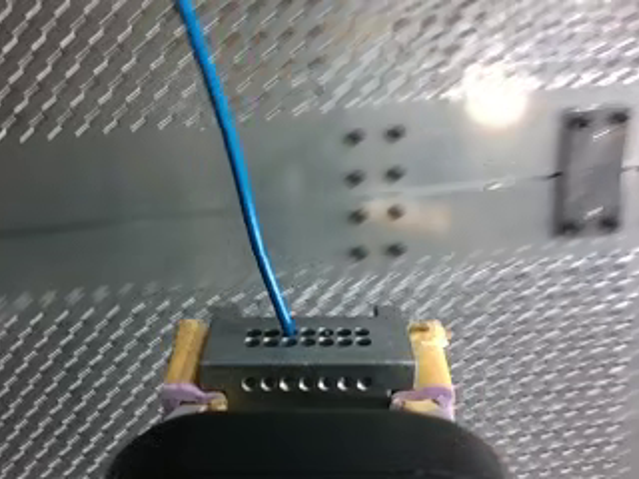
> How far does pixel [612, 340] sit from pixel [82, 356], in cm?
44.8 cm.
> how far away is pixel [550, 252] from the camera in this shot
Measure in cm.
49.7 cm.
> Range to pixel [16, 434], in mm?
504 mm.
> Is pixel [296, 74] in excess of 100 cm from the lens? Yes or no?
No.
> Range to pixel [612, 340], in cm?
52.5 cm.
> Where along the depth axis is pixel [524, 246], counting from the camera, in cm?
49.4 cm.
